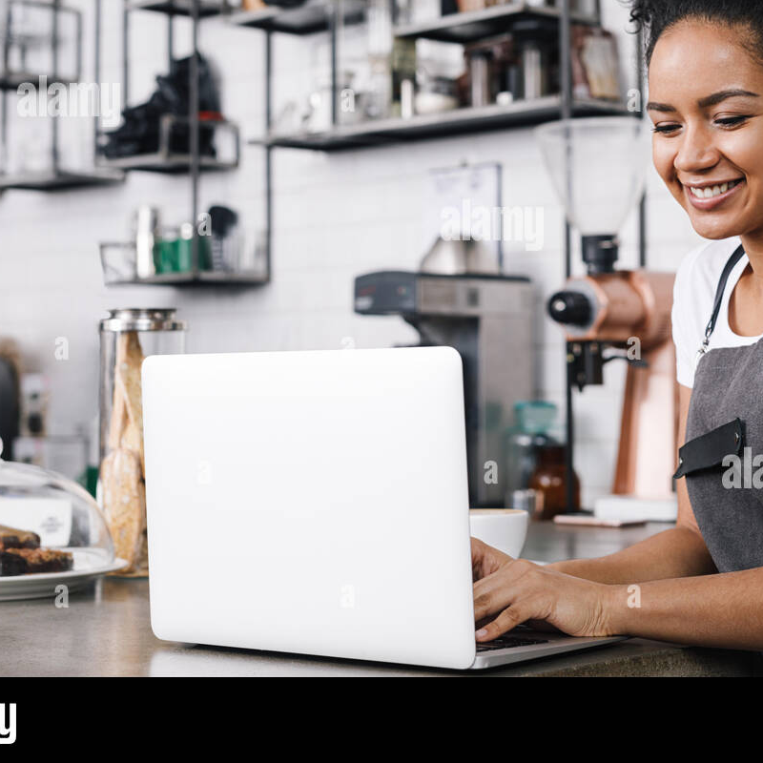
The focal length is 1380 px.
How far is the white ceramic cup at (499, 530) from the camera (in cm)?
134.1
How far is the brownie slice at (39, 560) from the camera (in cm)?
154.2
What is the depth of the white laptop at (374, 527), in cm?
110.3
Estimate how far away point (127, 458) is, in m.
1.721
